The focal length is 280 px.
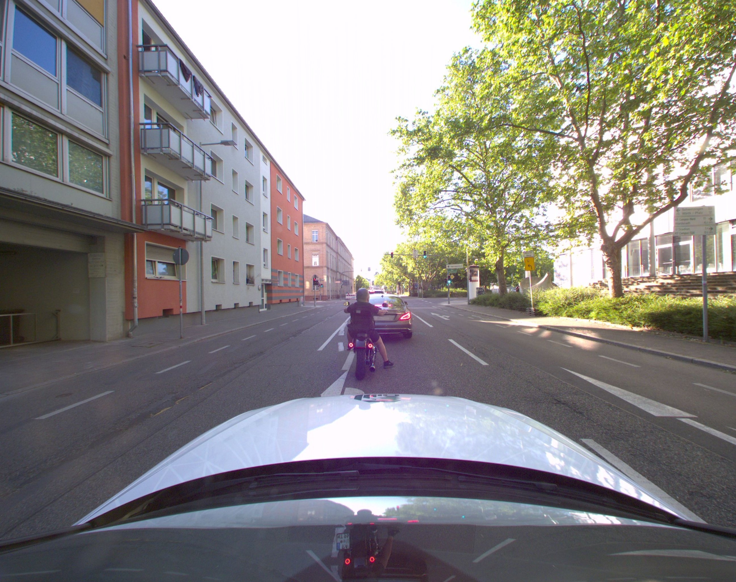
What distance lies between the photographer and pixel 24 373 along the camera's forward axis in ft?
18.6

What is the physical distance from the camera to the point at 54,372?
19.2ft

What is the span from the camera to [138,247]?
9.91m

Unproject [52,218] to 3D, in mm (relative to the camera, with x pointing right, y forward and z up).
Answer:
(-8493, 7290, 1864)

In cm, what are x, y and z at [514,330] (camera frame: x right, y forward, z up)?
(541, 1050, -154)

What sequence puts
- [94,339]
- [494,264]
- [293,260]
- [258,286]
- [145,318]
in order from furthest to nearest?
[293,260], [494,264], [258,286], [145,318], [94,339]

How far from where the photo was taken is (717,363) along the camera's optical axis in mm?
5494

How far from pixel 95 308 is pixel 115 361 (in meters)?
3.52

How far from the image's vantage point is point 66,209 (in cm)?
688

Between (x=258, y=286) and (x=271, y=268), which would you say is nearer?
(x=258, y=286)

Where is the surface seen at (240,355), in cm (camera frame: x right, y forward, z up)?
(-346, 718, -168)

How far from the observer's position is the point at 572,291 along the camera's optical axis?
13.6 metres

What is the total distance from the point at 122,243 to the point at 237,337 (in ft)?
16.2

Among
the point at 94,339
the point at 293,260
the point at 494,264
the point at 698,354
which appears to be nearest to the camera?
the point at 698,354

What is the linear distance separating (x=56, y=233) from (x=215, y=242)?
266 inches

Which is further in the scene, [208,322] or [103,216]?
[208,322]

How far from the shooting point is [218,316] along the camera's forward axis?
1515cm

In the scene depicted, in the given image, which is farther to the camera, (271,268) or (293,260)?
(293,260)

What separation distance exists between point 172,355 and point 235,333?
3875mm

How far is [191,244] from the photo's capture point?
12.7 meters

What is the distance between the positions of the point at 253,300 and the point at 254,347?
463 inches

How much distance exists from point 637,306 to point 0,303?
21.9 metres

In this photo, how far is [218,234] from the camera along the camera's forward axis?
14889 millimetres
